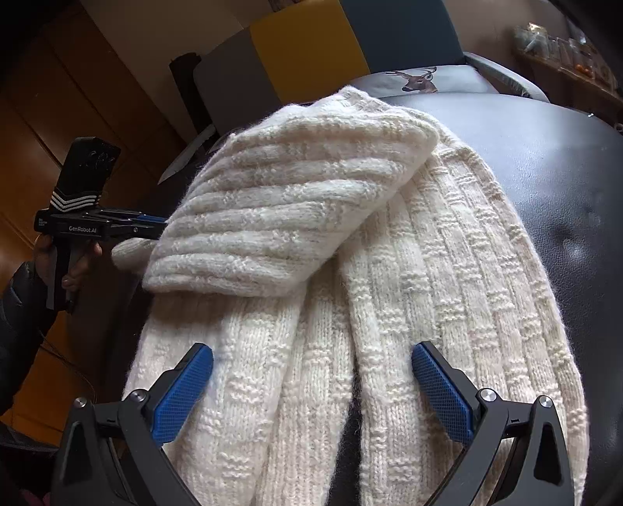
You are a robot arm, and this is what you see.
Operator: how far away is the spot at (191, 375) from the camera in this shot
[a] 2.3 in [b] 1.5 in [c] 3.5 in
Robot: c
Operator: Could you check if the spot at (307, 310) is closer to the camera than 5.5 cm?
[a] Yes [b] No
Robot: b
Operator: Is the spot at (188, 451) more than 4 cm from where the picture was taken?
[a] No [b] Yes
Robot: b
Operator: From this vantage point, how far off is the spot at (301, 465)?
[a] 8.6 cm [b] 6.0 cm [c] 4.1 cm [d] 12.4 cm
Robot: a
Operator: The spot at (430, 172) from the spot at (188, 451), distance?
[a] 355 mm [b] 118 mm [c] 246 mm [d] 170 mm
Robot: c
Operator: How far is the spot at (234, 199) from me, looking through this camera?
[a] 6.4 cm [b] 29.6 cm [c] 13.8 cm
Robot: c
